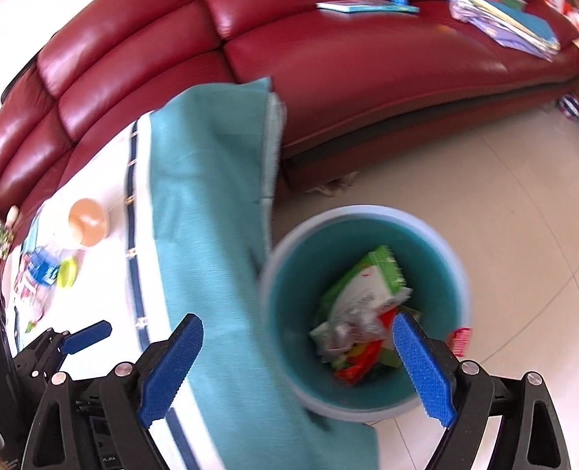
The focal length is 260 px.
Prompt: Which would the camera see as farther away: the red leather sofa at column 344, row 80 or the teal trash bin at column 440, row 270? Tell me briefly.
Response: The red leather sofa, I'd say.

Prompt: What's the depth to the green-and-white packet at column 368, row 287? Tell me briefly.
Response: Close to 0.338 meters.

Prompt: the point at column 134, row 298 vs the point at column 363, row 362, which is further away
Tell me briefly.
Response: The more distant is the point at column 363, row 362.

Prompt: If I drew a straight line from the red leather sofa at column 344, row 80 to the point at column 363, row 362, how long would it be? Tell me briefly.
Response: I'd say 0.500 meters.

